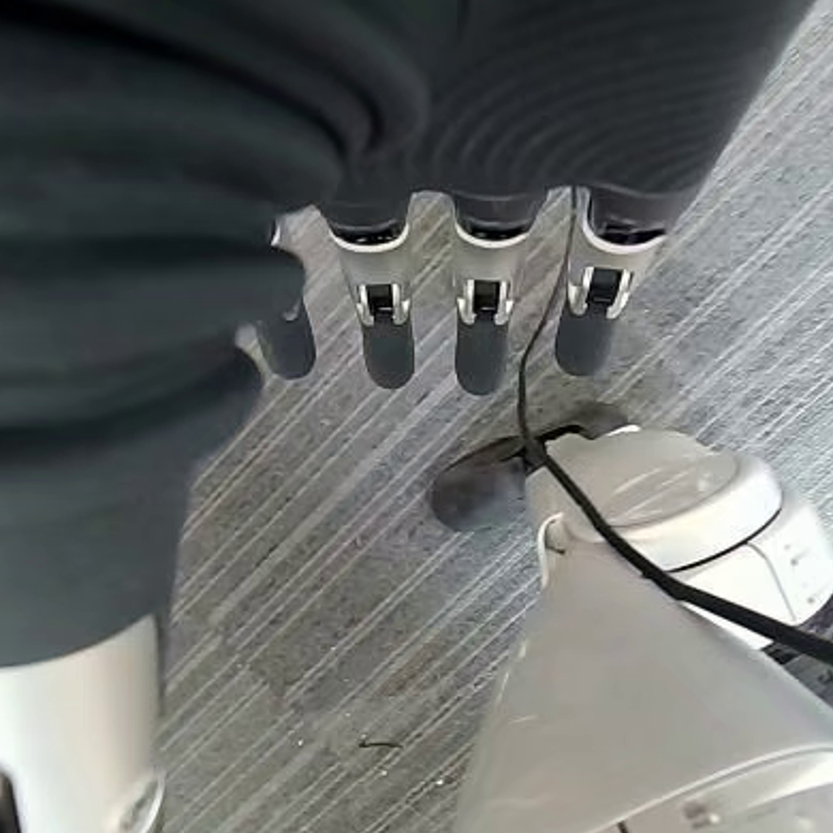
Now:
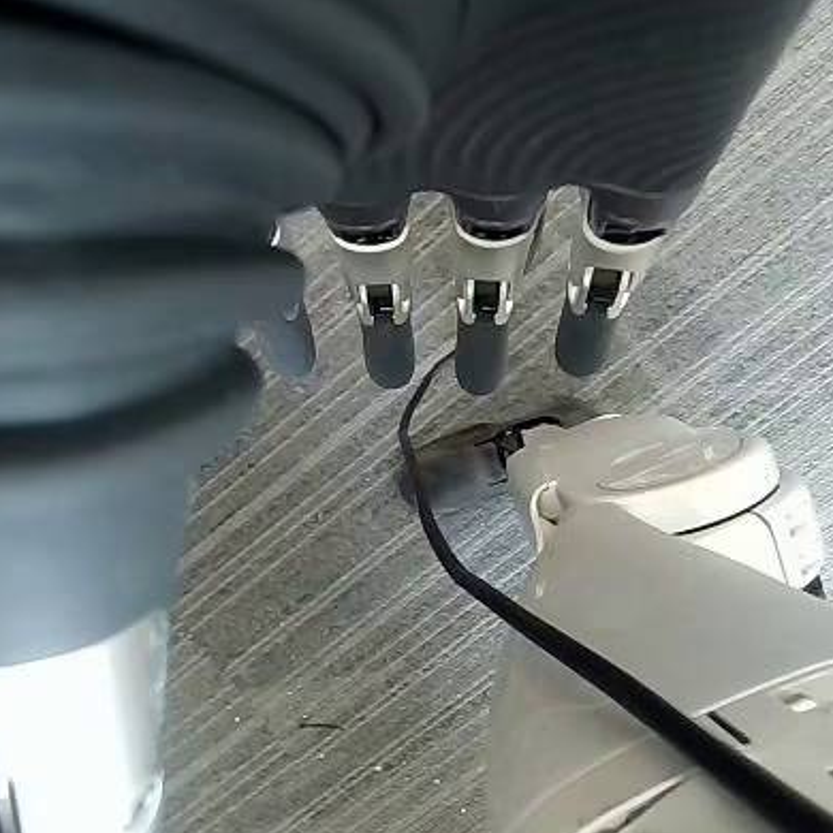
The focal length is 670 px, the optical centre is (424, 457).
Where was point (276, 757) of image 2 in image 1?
[341, 776]
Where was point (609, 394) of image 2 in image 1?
[634, 393]
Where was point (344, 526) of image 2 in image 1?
[383, 549]
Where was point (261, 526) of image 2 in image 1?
[303, 556]
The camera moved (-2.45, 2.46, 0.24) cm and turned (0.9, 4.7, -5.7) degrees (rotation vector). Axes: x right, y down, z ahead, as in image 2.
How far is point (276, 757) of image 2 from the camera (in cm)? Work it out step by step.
Same point in image 1: (341, 776)
Lens distortion: small
Corrected for the turn = (341, 776) rotated by (-0.9, -4.7, 5.7) degrees = (251, 781)
Disparity in x = 251 - 276 = -25 px
Pixels from centre = 251 - 424 = -173 px
Depth = (focal length * move right - pixels from centre * move ahead) / disparity = (670 * (-2.45) - (-173) * 0.24) / (-25) = (-1641.5 - (-41.52)) / (-25) = -1599.98 / (-25) = 64.0 cm
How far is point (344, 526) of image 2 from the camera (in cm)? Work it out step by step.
Same point in image 1: (383, 549)
Lens distortion: small
Corrected for the turn = (383, 549) rotated by (-0.9, -4.7, 5.7) degrees = (318, 553)
Disparity in y = 553 - 526 = 27 px
Pixels from centre = 553 - 457 = 96 px
Depth = (focal length * move down - pixels from centre * move ahead) / disparity = (670 * 2.46 - 96 * 0.24) / 27 = (1648.2 - 23.04) / 27 = 1625.16 / 27 = 60.2 cm
